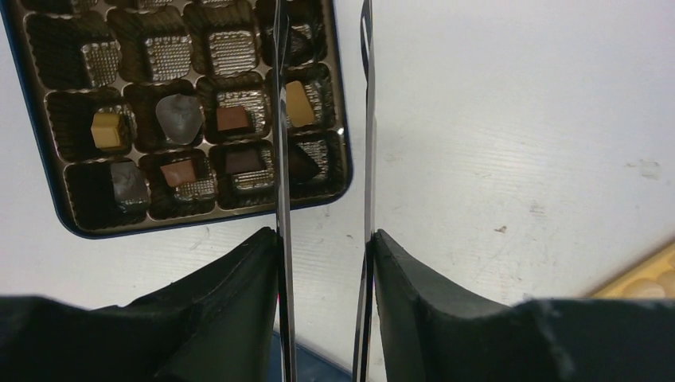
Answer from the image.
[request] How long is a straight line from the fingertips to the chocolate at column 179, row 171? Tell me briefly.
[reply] The distance from the fingertips to the chocolate at column 179, row 171 is 12.8 cm.
